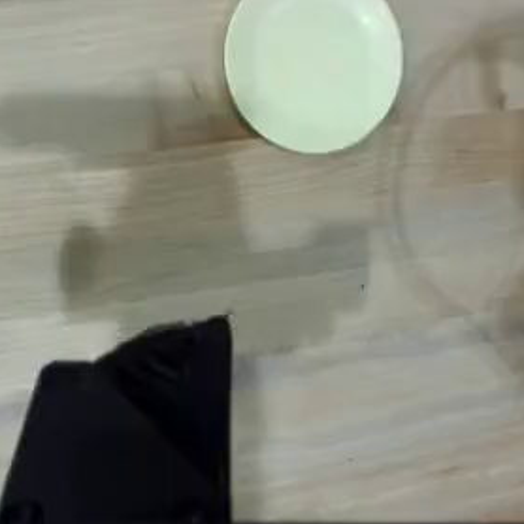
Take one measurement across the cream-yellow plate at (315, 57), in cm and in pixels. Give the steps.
Actual span ~ 11.3 cm
Edge pixels: (225, 57), (402, 57)
Span in pixels = 402 - 225 = 177 px
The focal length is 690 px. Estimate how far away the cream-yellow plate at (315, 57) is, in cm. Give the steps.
Distance from the camera = focal length * actual span / span in pixels = 690 * 11.3 / 177 = 44.1 cm
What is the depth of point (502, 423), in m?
0.50
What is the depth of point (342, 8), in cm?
42.6
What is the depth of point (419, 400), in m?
0.48
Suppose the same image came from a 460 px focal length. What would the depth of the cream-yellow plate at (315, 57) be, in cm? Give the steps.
Distance from the camera = focal length * actual span / span in pixels = 460 * 11.3 / 177 = 29.4 cm
